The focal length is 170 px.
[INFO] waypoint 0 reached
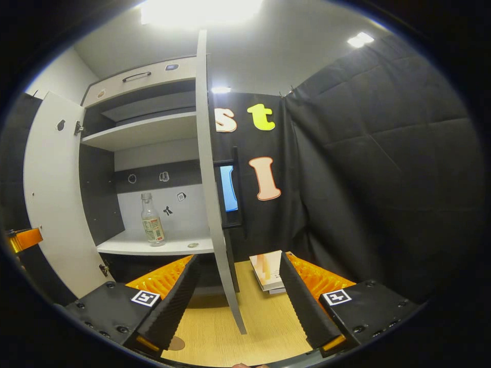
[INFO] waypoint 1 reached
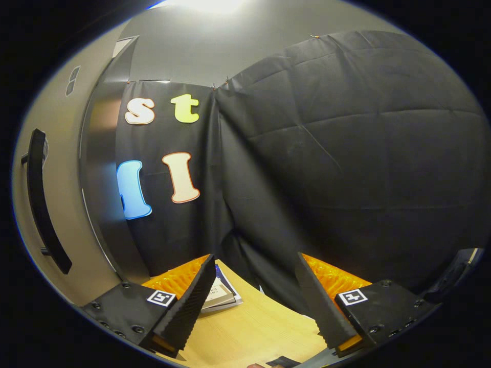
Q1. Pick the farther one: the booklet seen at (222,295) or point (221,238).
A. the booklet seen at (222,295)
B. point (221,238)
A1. B.

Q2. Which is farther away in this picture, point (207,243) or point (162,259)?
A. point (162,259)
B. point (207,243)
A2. B.

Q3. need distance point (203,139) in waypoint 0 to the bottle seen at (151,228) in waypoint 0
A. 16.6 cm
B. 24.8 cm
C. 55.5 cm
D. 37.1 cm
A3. D.

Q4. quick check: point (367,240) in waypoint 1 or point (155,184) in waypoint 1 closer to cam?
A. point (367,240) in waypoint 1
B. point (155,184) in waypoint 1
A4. A.

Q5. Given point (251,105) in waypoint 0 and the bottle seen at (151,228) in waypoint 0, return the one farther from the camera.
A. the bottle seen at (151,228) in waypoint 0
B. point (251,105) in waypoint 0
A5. B.

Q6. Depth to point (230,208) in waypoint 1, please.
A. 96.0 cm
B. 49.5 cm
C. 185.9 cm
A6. A.

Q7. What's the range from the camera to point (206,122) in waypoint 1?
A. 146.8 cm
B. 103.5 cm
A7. B.

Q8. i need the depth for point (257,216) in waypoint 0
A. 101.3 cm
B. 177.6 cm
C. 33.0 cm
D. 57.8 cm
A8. A.

